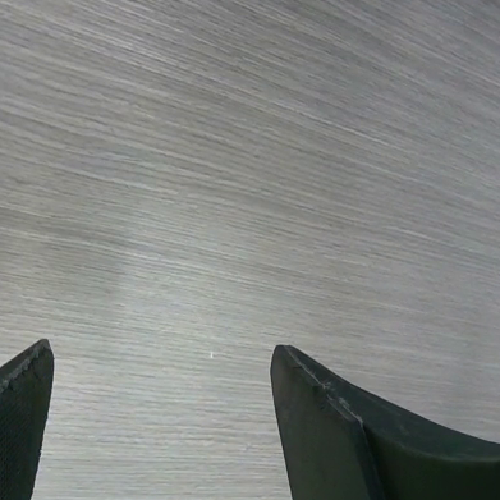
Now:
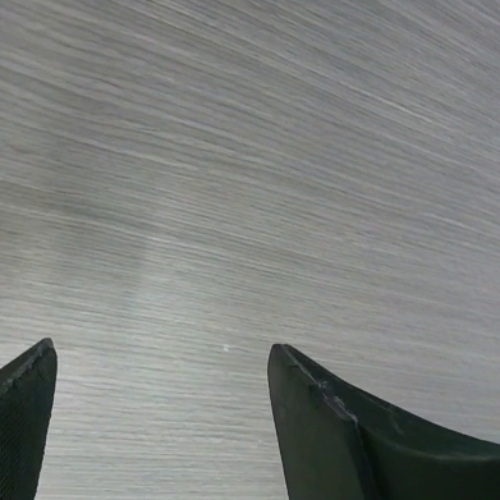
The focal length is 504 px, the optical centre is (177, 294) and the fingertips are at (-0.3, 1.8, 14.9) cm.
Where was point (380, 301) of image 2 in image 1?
[353, 308]
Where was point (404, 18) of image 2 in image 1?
[357, 56]
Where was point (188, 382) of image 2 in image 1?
[178, 388]
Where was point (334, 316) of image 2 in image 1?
[310, 323]
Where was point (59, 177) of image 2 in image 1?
[55, 203]
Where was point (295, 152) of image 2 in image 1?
[265, 175]
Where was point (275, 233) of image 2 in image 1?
[251, 248]
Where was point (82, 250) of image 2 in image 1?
[76, 267]
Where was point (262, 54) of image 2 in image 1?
[230, 91]
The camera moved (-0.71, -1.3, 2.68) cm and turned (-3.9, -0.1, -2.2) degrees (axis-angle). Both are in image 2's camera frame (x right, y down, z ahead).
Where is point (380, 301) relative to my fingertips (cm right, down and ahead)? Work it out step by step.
In image 1: (353, 308)
Lens distortion: small
Corrected for the turn = (353, 308) rotated by (3.9, 0.1, 2.2) degrees = (354, 280)
Disparity in x = 354 - 380 = -26 px
Pixels from centre = 354 - 177 = 177 px
Depth = (focal length × move right - pixels from centre × move ahead) / disparity = (504 × (-0.71) - 177 × 2.68) / (-26) = (-357.84 - 474.36) / (-26) = -832.2 / (-26) = 32.0 cm
Right of the camera = (x - centre x) × depth / focal length = (380 - 177) × 32.0 / 504 = 12.9 cm
Down from the camera = (y - centre y) × depth / focal length = (301 - 294) × 32.0 / 504 = 0.4 cm
Offset = (right, down, depth) - fingertips = (12.9, 0.4, 32.0) - (-0.3, 1.8, 14.9) = (13.2, -1.4, 17.1) cm
Would closing now pinch that exact spot? no
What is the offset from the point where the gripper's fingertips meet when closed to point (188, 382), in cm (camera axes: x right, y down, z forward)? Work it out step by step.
In image 1: (178, 388)
Lens distortion: small
Corrected for the turn = (178, 388) rotated by (3.9, 0.1, 2.2) degrees = (176, 353)
Disparity in y = 353 - 382 = -29 px
Pixels from centre = 353 - 294 = 59 px
Depth = (focal length × move down - pixels from centre × move ahead) / disparity = (504 × (-1.3) - 59 × 2.68) / (-29) = (-655.2 - 158.12) / (-29) = -813.32 / (-29) = 28.0 cm
Right of the camera = (x - centre x) × depth / focal length = (188 - 177) × 28.0 / 504 = 0.6 cm
Down from the camera = (y - centre y) × depth / focal length = (382 - 294) × 28.0 / 504 = 4.9 cm
Offset = (right, down, depth) - fingertips = (0.6, 4.9, 28.0) - (-0.3, 1.8, 14.9) = (0.9, 3.1, 13.1) cm
Would closing now pinch that exact spot? no
